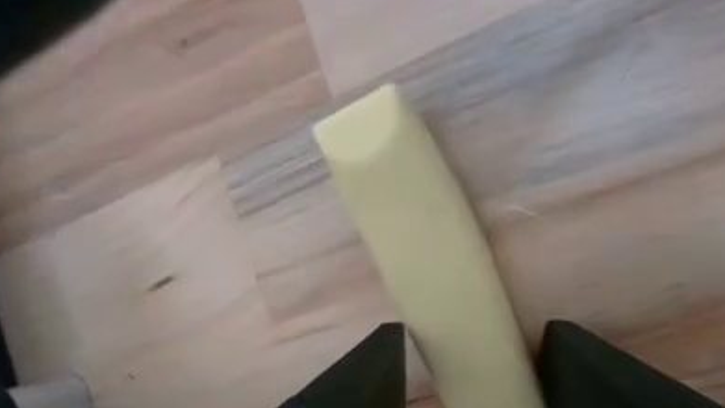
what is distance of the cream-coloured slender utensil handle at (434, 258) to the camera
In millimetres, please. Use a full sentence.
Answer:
The camera sees the cream-coloured slender utensil handle at (434, 258) at a depth of 106 mm.
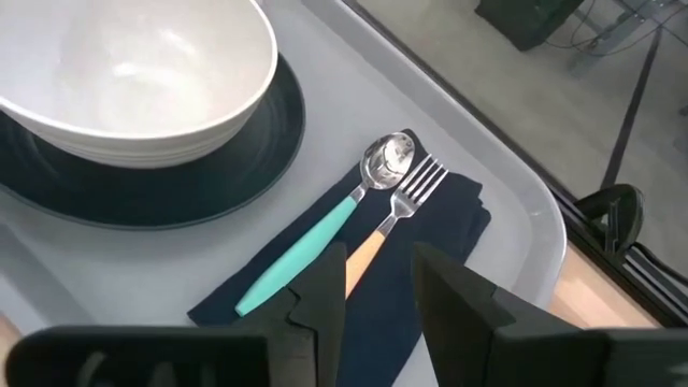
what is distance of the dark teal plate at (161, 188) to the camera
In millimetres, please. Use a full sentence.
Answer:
The camera sees the dark teal plate at (161, 188) at a depth of 214 mm.
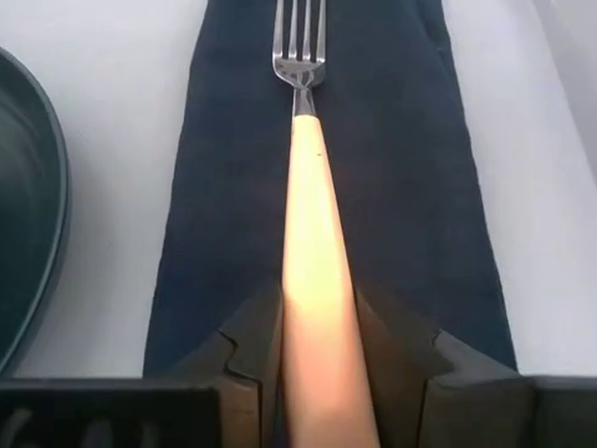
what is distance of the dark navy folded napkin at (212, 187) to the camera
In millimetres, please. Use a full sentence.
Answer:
The camera sees the dark navy folded napkin at (212, 187) at a depth of 149 mm.
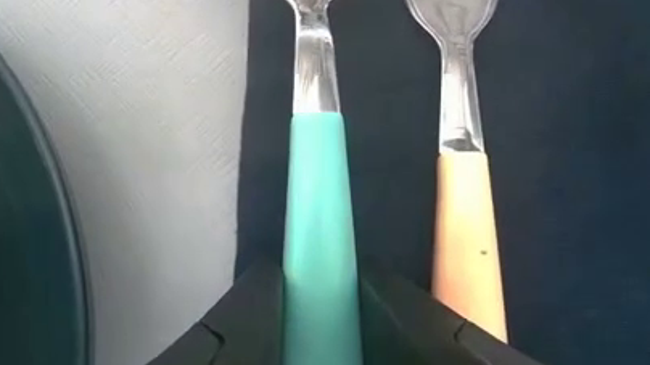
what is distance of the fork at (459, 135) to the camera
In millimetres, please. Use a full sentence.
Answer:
The camera sees the fork at (459, 135) at a depth of 119 mm.
